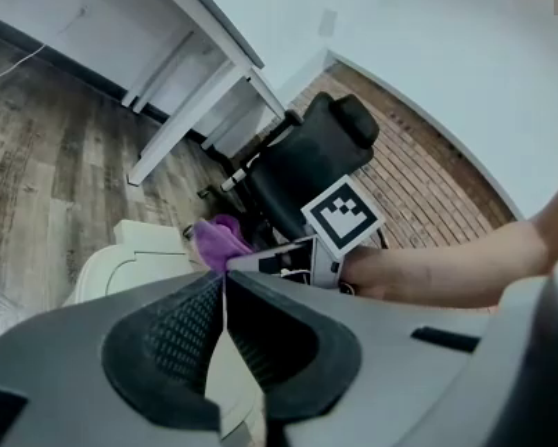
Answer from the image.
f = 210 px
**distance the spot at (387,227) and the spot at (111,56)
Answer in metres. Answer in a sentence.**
The spot at (111,56) lies at a distance from the spot at (387,227) of about 1.99 metres.

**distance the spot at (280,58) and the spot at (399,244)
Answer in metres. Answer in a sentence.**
The spot at (399,244) lies at a distance from the spot at (280,58) of about 1.54 metres.

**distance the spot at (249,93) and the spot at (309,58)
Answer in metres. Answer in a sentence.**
The spot at (309,58) lies at a distance from the spot at (249,93) of about 0.60 metres.

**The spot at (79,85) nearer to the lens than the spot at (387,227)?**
Yes.

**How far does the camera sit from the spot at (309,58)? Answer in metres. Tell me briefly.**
The depth at the spot at (309,58) is 1.44 metres.

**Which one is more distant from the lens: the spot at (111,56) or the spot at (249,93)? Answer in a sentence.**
Of the two, the spot at (111,56) and the spot at (249,93), the farther is the spot at (249,93).

